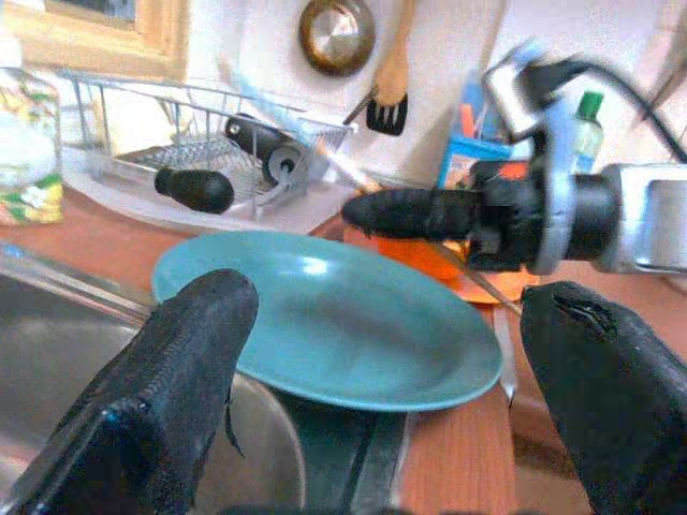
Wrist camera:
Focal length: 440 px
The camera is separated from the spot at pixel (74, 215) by 0.41 m.
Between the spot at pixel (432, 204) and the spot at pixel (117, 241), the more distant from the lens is the spot at pixel (117, 241).
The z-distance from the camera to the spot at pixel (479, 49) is 0.71 m.
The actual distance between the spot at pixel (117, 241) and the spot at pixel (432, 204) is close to 0.29 m.
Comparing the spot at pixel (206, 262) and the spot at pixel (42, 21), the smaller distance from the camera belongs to the spot at pixel (206, 262).
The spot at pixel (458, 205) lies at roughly 0.23 m from the camera.
